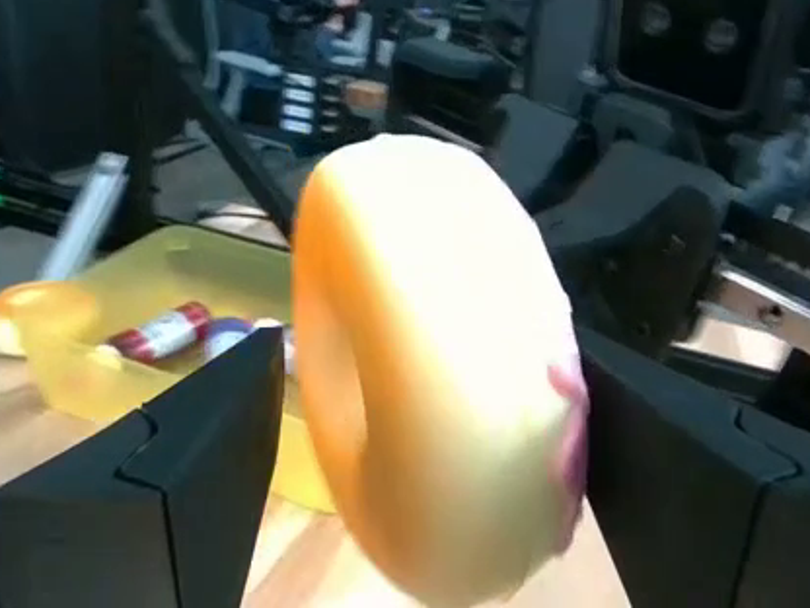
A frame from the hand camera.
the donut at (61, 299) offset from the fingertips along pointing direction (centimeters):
31.4
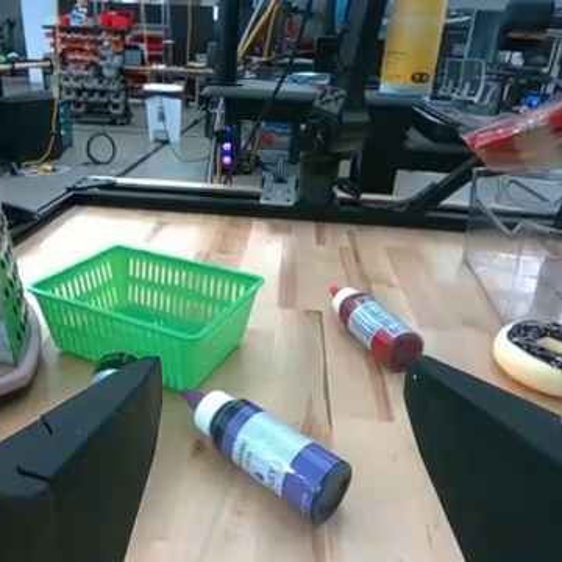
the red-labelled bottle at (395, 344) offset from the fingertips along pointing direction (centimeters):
24.9
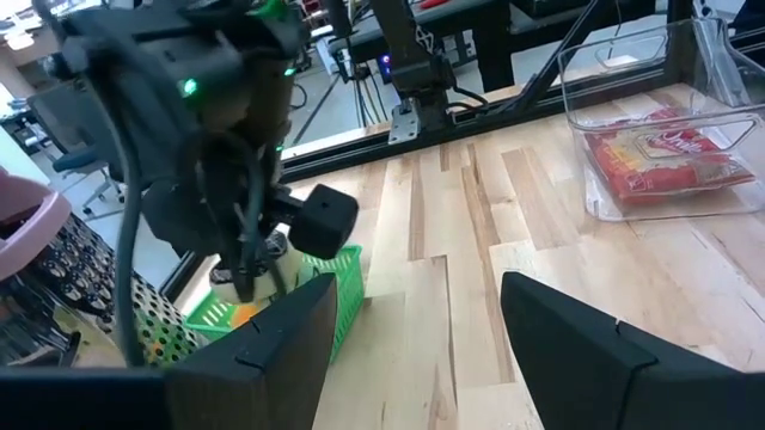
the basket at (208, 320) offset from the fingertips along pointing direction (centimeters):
21.8
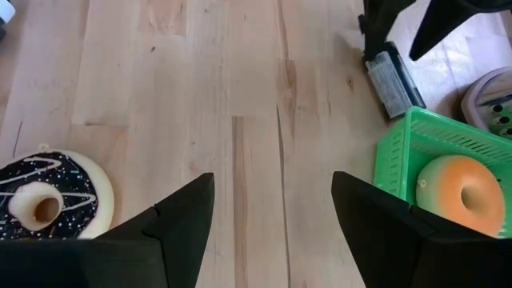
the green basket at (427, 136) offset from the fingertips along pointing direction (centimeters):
12.9
